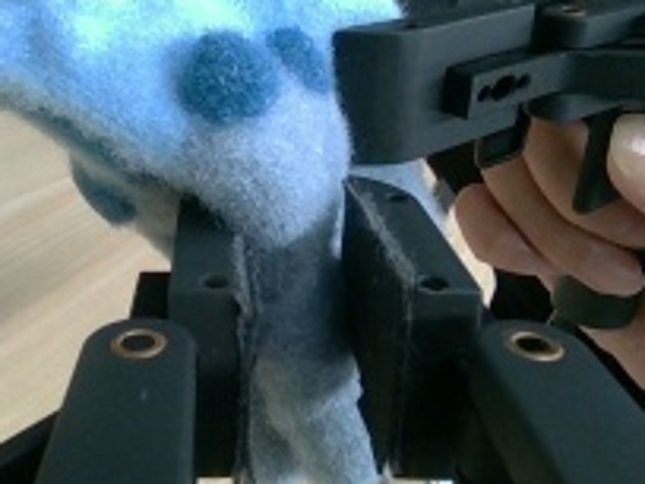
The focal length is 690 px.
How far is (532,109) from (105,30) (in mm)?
91

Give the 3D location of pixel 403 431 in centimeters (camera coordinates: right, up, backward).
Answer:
(0.8, -1.9, -7.3)

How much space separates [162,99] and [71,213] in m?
0.200

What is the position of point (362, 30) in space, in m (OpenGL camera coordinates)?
(0.006, 0.036, -0.115)

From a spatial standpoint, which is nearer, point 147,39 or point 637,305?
point 147,39

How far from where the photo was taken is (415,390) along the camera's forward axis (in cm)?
7.1

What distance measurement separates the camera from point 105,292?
0.849ft

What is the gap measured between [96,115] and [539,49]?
0.285ft

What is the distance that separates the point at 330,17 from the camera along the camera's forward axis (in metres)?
0.118

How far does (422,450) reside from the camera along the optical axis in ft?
0.239

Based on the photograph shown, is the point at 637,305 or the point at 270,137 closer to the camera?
the point at 270,137

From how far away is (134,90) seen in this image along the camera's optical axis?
76 millimetres

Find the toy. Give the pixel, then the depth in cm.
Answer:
(86, 17), 7.4 cm

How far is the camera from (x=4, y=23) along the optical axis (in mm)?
70

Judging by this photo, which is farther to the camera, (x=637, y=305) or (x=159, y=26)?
(x=637, y=305)

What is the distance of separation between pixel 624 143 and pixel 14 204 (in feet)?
0.648

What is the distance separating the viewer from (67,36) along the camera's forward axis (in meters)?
0.073

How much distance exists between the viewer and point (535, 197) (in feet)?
0.676
